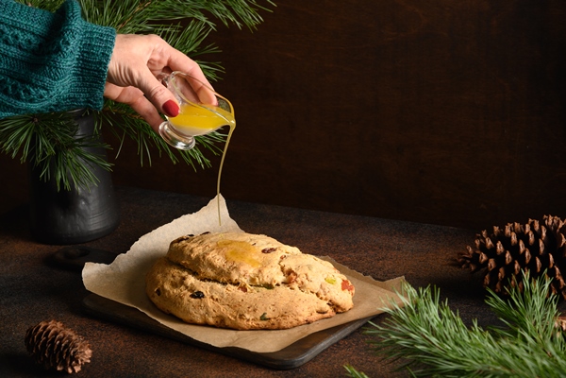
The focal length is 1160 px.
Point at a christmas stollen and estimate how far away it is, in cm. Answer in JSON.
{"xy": [245, 283], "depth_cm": 127.2}
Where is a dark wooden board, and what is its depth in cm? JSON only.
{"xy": [264, 359], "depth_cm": 118.8}
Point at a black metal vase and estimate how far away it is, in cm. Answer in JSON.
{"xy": [74, 202], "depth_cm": 150.6}
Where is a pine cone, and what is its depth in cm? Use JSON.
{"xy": [57, 347], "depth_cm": 119.5}
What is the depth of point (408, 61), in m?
1.667
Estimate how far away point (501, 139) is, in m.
1.641
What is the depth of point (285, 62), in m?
1.765
